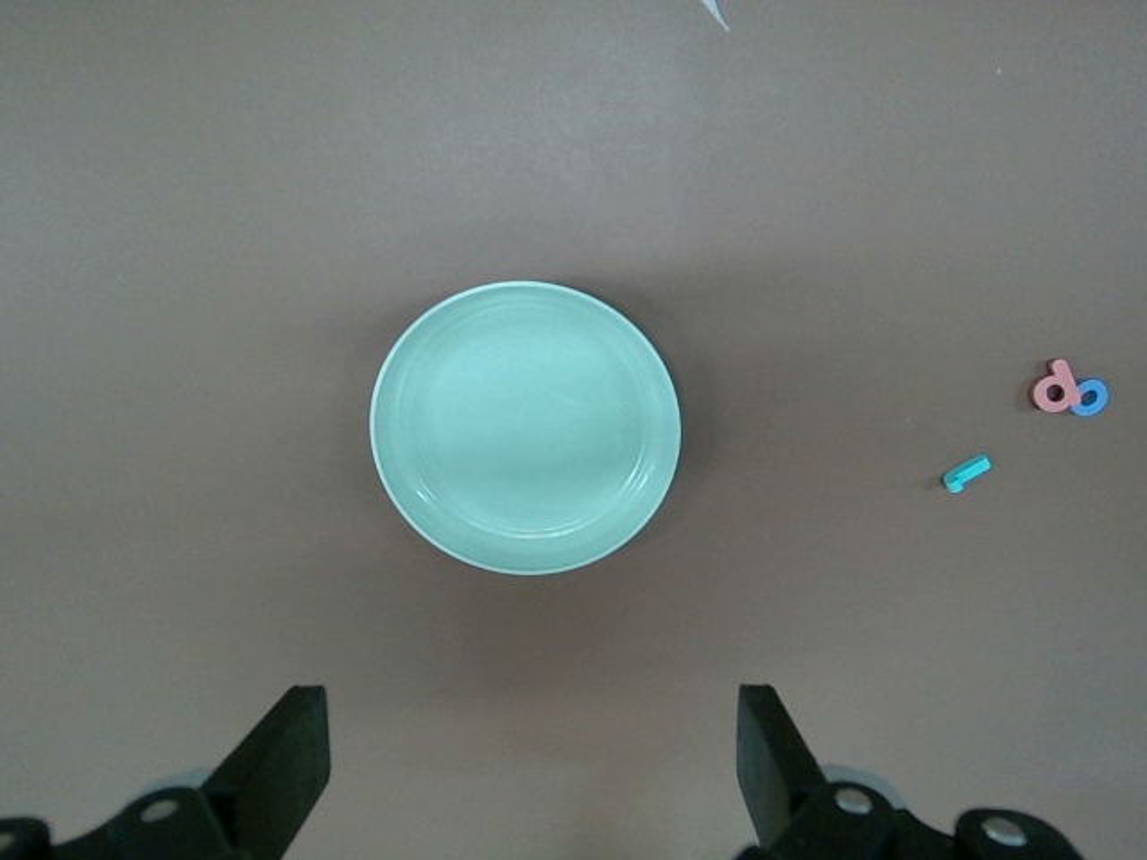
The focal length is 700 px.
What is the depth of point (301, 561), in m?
0.497
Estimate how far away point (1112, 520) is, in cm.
48.7
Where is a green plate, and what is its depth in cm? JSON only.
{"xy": [527, 416], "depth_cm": 45.9}
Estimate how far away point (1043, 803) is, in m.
0.559
